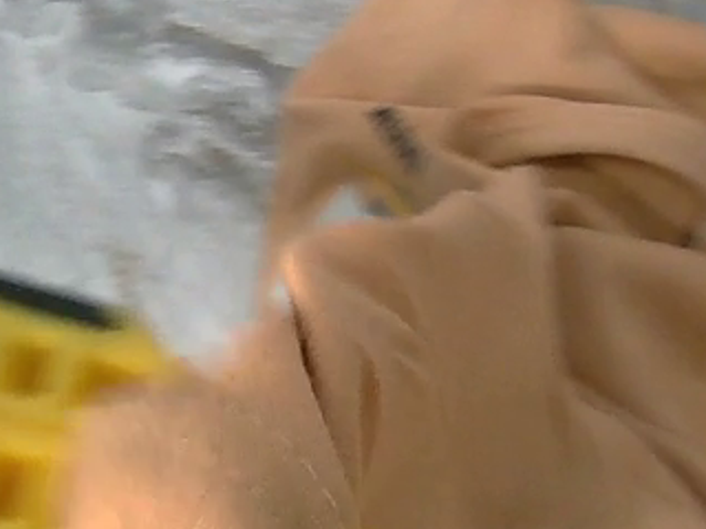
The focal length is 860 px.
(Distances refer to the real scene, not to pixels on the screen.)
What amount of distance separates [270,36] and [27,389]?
28.1cm

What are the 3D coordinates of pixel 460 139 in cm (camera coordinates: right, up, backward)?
(3.0, 3.5, -24.5)

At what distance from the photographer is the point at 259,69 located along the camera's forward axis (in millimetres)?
380

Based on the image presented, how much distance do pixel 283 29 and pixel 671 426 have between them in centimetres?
25.2

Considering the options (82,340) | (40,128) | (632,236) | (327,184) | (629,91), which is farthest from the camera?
(40,128)

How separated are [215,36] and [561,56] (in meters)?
0.207

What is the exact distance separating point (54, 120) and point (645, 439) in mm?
373

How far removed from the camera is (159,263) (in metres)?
0.385

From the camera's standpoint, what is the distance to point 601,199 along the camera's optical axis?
0.717 feet

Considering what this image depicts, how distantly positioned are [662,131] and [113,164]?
0.949 feet

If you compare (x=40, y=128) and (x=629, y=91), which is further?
(x=40, y=128)

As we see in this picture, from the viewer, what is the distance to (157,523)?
6.5 centimetres

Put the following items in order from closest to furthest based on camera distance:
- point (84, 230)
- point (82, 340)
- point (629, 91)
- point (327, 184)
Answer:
1. point (82, 340)
2. point (629, 91)
3. point (327, 184)
4. point (84, 230)

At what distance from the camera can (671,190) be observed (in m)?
0.208

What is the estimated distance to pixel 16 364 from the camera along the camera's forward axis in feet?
0.428

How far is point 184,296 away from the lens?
0.370 metres

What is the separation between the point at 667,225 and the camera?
0.211 meters

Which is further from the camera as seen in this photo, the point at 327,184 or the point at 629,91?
the point at 327,184

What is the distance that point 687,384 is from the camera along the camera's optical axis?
19.7cm

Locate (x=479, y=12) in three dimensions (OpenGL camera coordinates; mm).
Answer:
(39, 78, -267)

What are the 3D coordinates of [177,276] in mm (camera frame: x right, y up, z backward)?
(-78, -5, -376)

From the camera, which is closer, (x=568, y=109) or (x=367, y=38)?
(x=568, y=109)

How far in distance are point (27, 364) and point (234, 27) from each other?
0.966 feet
